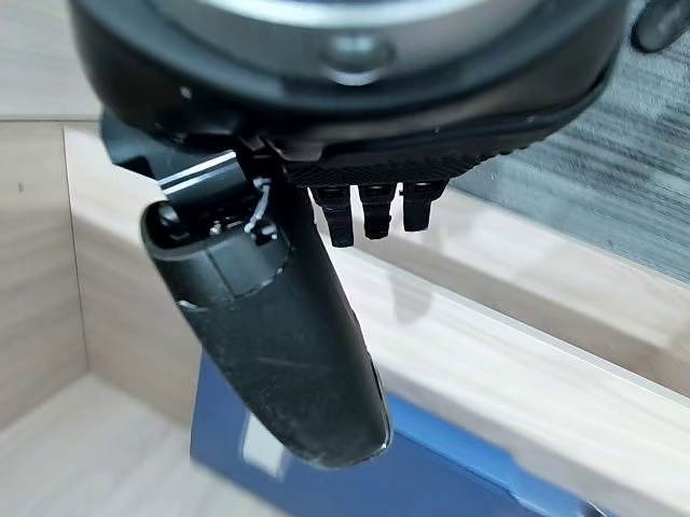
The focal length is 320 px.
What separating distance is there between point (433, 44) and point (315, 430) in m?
0.080

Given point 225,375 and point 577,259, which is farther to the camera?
point 577,259

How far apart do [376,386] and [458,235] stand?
1.775ft

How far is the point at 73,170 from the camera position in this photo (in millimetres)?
321

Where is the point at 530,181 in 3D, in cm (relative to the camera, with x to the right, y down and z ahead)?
(33.8, -15.6, 58.4)

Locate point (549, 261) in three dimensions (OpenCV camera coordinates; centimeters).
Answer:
(35.3, -1.3, 55.5)

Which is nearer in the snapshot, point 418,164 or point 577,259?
point 418,164

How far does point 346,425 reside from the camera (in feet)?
0.270

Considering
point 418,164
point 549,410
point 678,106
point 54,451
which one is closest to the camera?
point 418,164

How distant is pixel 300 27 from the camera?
4.0 cm

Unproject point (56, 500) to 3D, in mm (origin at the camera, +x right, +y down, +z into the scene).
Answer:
(-292, 239, 333)

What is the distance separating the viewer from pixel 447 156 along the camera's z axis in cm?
6.3

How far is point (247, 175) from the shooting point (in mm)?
57

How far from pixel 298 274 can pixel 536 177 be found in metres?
0.646

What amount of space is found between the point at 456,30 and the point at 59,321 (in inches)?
20.20

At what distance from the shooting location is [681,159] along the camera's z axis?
518 mm

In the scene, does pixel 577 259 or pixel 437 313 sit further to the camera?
pixel 577 259

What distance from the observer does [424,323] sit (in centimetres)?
24.5

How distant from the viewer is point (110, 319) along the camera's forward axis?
1.293ft

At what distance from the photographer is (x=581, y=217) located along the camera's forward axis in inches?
22.70

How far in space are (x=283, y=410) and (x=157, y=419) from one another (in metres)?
0.451

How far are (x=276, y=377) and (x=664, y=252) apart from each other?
0.744 metres

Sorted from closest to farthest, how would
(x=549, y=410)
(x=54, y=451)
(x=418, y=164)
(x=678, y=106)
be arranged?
1. (x=418, y=164)
2. (x=549, y=410)
3. (x=54, y=451)
4. (x=678, y=106)
